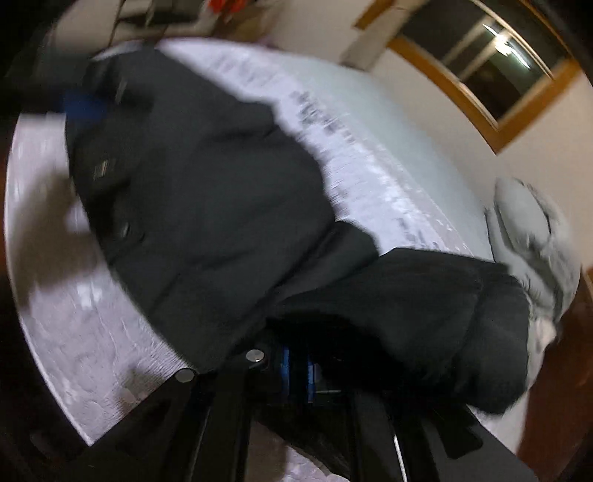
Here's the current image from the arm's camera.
> What's the camera's distance to the point at (143, 350)?
A. 12.5 cm
B. 7.3 cm
C. 36.1 cm
D. 21.2 cm
A
> Is the distance from the camera to the point at (461, 130) greater than the distance to the point at (209, 298)?
A. No
B. Yes
B
> what depth is the point at (193, 157) at
A. 12.2 cm
B. 34.3 cm
C. 24.3 cm
D. 17.2 cm
D
> I'd like to know the distance between the point at (209, 298) and the point at (448, 164).
A. 1014.6 cm
B. 136.3 cm
C. 519.6 cm
D. 266.1 cm
B
> Find the depth of the point at (259, 443).
A. 25.1 cm
B. 12.4 cm
B
> Determine whether the point at (225, 66) or the point at (448, 164) is closer to the camera.
A. the point at (225, 66)
B. the point at (448, 164)
A
> In the actual world, the point at (461, 130) is how far from the point at (259, 443)?
A. 829.5 cm
B. 421.0 cm
C. 213.7 cm
D. 108.5 cm
C
> Estimate the distance that separates the point at (143, 350) and the point at (193, 157).
A. 9.4 cm
B. 16.0 cm
C. 27.3 cm
D. 5.6 cm
B
